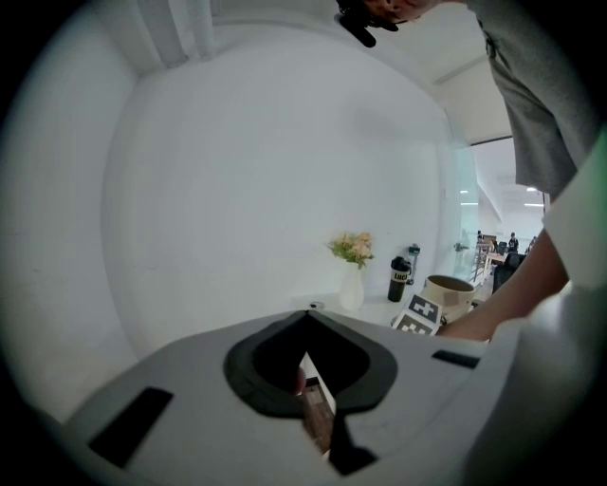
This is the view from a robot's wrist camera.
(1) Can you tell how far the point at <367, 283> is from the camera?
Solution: 730 millimetres
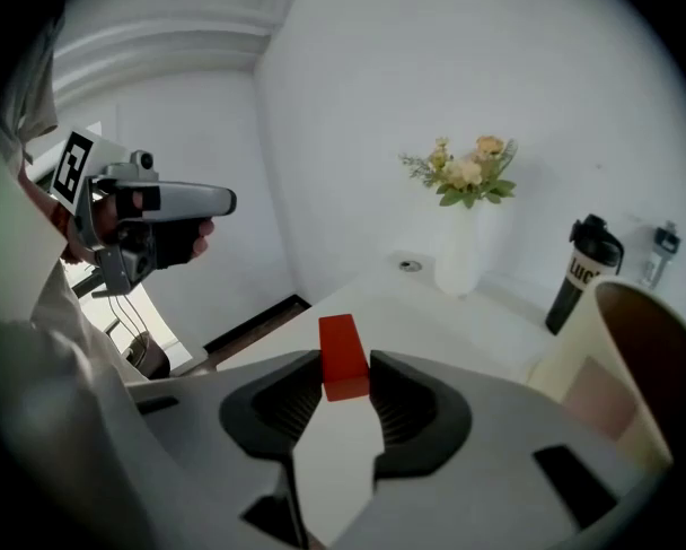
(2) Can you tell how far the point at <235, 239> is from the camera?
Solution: 1088 millimetres
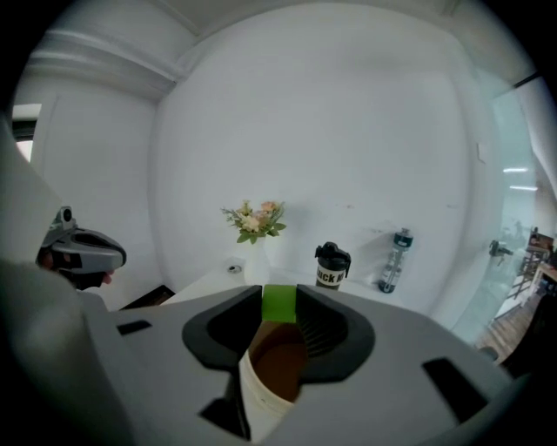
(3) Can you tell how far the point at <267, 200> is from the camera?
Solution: 543 millimetres
